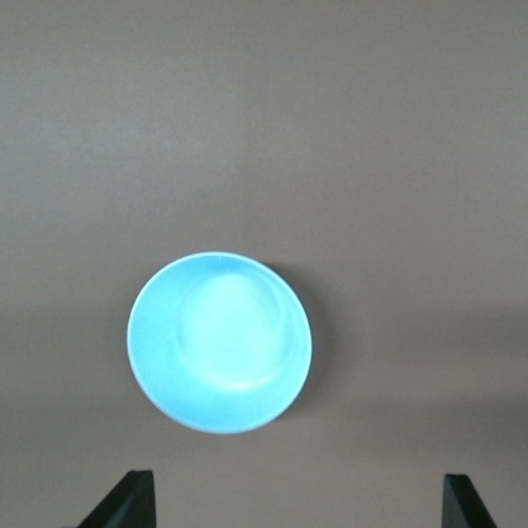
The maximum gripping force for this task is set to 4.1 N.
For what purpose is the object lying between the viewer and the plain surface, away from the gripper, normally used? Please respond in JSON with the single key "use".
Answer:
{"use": "holding food"}
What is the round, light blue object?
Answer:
A bowl
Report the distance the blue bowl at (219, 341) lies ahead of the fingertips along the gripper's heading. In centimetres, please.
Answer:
~19.7 cm
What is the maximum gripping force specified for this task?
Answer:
4.1 N
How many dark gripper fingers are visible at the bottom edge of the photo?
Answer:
Two
